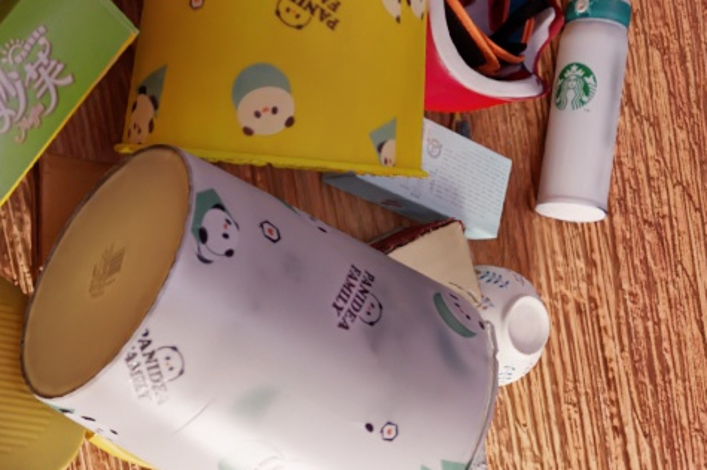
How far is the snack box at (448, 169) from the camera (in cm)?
119.4
